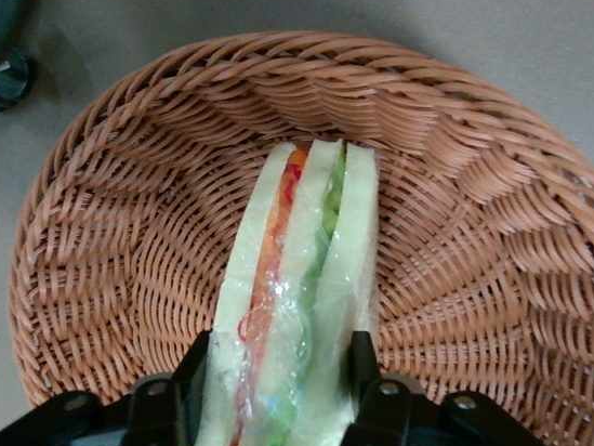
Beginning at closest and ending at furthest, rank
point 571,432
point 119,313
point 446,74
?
1. point 446,74
2. point 571,432
3. point 119,313

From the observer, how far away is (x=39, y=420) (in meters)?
0.10

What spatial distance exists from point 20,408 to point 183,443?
279 mm

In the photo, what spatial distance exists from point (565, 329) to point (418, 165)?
0.09 meters

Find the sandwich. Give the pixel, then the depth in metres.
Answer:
[299, 309], 0.142 metres

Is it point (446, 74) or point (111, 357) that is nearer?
point (446, 74)

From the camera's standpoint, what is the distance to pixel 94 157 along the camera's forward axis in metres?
0.18

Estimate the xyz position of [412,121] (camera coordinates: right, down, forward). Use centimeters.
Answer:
(4.4, -3.8, 15.6)

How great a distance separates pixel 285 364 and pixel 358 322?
0.101 ft

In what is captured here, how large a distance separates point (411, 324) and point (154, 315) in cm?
14.2

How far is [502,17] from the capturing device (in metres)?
0.17

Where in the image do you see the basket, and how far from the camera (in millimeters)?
(488,222), 183 millimeters

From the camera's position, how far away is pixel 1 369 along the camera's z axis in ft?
1.01

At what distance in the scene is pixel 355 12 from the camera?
0.19 metres

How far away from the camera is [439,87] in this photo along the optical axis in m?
0.14

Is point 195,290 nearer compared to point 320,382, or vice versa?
point 320,382

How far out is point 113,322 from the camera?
0.801 ft

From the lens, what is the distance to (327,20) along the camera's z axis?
191 millimetres

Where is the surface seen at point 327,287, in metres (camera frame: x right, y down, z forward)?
(0.010, 0.022, 0.144)
